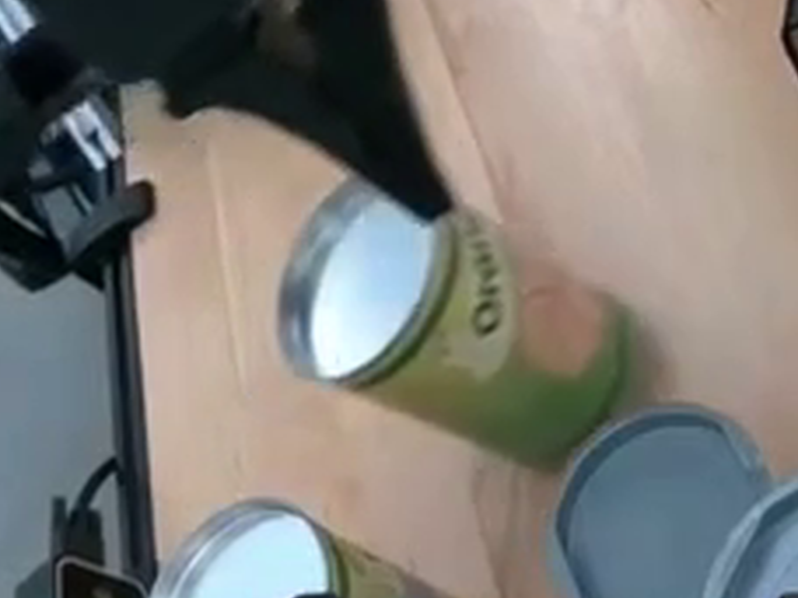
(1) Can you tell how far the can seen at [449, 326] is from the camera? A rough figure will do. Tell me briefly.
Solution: The can seen at [449, 326] sits about 0.32 m away.
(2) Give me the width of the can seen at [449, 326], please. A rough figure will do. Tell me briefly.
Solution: roughly 0.06 m
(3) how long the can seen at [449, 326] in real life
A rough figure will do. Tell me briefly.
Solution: About 0.12 m, I think.
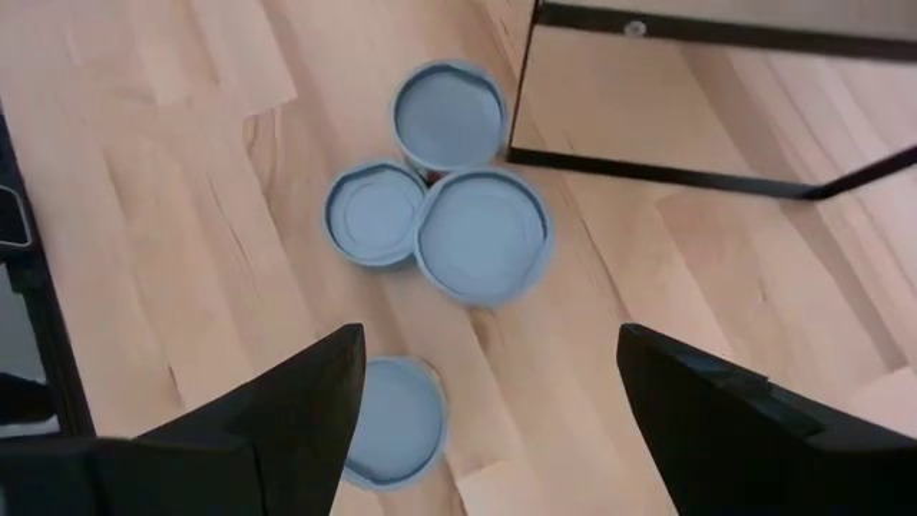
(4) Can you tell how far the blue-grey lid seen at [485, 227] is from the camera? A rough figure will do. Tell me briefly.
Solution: The blue-grey lid seen at [485, 227] sits about 0.22 m away.
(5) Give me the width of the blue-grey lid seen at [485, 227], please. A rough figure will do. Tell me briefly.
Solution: roughly 0.06 m
